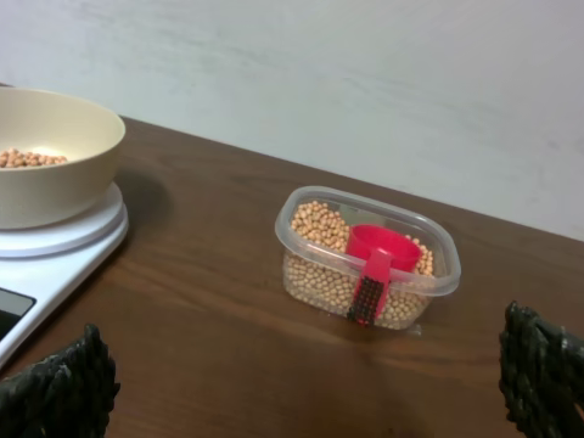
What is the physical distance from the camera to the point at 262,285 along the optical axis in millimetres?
367

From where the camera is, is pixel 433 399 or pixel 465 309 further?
pixel 465 309

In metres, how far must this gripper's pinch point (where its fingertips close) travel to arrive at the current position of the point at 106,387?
0.05

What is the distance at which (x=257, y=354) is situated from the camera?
0.30 metres

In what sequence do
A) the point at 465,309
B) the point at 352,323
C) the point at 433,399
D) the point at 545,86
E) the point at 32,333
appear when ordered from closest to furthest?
the point at 32,333 → the point at 433,399 → the point at 352,323 → the point at 465,309 → the point at 545,86

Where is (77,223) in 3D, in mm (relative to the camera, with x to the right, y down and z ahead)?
(-175, 4, 322)

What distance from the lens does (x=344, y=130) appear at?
576 mm

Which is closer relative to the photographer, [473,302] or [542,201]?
[473,302]

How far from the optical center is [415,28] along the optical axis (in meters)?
0.50

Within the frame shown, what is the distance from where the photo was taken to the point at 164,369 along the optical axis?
272 millimetres

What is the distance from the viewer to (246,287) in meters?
0.36

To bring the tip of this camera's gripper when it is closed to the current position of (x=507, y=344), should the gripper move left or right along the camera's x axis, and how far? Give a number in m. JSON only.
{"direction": "right", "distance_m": 0.047}

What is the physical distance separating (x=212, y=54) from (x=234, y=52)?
3.3 cm

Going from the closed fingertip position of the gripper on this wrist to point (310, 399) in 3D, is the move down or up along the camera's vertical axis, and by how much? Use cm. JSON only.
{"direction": "down", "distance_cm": 9.2}

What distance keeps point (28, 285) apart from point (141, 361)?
98 mm

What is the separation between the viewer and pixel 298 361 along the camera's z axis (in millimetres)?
301

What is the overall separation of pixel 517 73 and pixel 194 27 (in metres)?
0.43

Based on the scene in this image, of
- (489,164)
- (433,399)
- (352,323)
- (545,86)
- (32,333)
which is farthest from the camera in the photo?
(489,164)

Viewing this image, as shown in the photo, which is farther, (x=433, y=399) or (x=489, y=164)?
(x=489, y=164)

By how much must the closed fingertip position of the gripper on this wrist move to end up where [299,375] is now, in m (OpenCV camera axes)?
(0.005, 0.081, 0.196)

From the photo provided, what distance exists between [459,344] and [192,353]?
0.23 metres

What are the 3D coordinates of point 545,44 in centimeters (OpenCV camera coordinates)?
(31.4, -21.6, 48.1)

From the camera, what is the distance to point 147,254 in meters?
0.37

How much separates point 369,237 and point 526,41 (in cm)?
35.0

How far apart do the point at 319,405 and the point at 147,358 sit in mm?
124

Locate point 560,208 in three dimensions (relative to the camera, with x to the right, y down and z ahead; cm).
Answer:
(39.7, -1.5, 57.7)

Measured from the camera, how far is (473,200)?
594 mm
